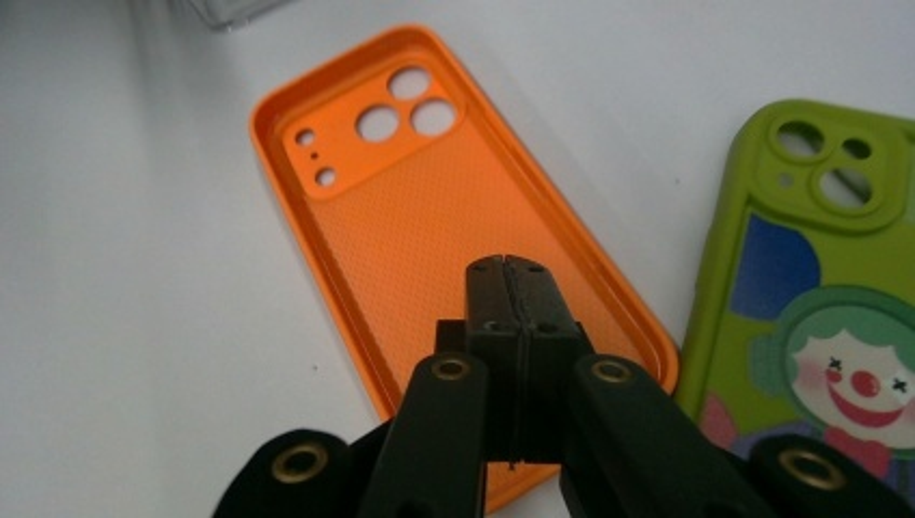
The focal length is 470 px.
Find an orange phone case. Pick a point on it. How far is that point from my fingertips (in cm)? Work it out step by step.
Where the fingertips would meet: pixel (494, 286), depth ≈ 11.2 cm
Orange phone case: pixel (432, 216), depth ≈ 15.4 cm
Ahead = object depth − fingertip depth = 15.4 − 11.2 = 4.2 cm
Right of the fingertips ≈ -1.7 cm
Down from the fingertips ≈ -2.0 cm
Total distance = √(ahead² + right² + down²) = √(4.2² + (-1.7)² + (-2.0)²) = 5.0 cm
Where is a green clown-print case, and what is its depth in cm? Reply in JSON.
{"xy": [821, 292], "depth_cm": 11.8}
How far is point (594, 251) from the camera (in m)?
0.13
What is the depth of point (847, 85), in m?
0.15
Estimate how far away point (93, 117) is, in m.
0.20
